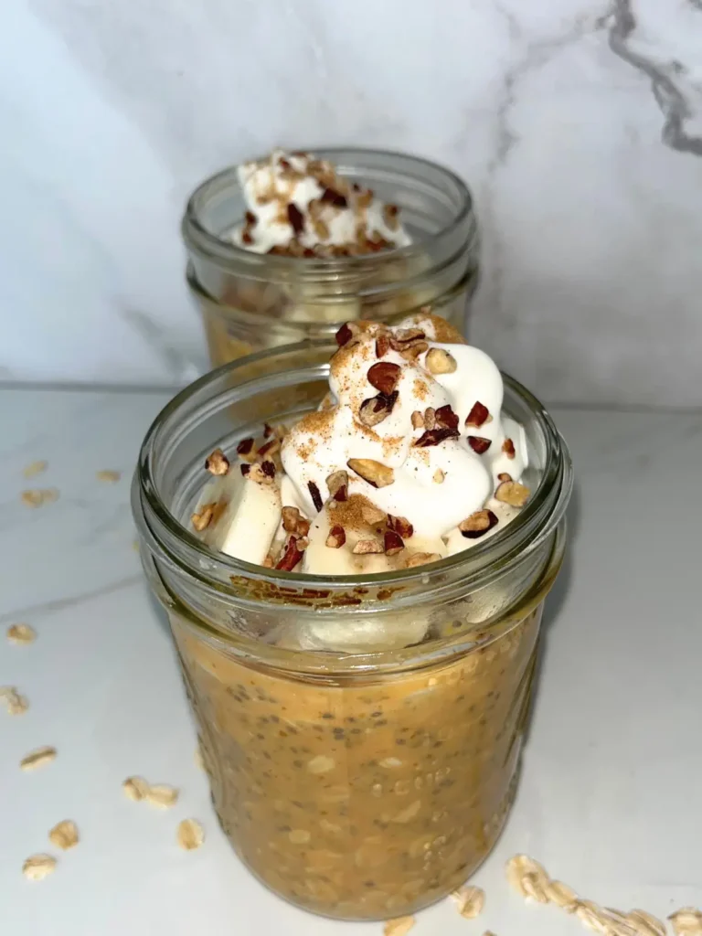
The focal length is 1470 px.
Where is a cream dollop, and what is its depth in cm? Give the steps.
Position in the image: (411, 431)
Opposite edges: (303, 419), (525, 451)
Apparent size = √((525 - 303)² + (451 - 419)²) = 224 px
True size ≈ 4.7 cm
Depth = focal length · true size / apparent size = 1470 · 4.7 / 224 = 30.8 cm
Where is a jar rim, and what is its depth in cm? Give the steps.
Position in the image: (413, 579)
Opposite edges: (132, 489), (558, 518)
Apparent size = √((558 - 132)² + (518 - 489)²) = 427 px
True size ≈ 8.5 cm
Depth = focal length · true size / apparent size = 1470 · 8.5 / 427 = 29.3 cm
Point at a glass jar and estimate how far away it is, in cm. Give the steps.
Position in the image: (348, 720)
Opposite edges: (245, 360), (428, 903)
Apparent size = √((428 - 245)² + (903 - 360)²) = 573 px
True size ≈ 11.9 cm
Depth = focal length · true size / apparent size = 1470 · 11.9 / 573 = 30.5 cm
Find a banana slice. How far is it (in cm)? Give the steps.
Position in the image: (241, 515)
Opposite edges: (233, 467), (250, 561)
Apparent size = √((250 - 233)² + (561 - 467)²) = 96 px
True size ≈ 2.0 cm
Depth = focal length · true size / apparent size = 1470 · 2.0 / 96 = 30.6 cm
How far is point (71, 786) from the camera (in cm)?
37.1
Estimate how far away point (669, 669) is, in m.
0.40
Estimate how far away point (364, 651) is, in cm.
28.0
